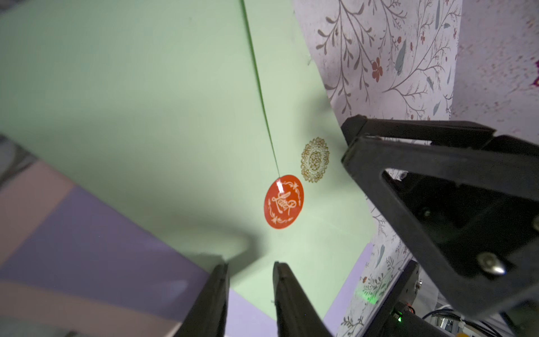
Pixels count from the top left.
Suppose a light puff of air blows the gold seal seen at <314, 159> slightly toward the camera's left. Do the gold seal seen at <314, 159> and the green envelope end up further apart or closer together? closer together
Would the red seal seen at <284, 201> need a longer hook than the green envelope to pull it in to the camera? yes
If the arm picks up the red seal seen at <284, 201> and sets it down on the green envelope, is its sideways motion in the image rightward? no
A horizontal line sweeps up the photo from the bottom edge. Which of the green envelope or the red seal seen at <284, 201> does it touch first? the red seal
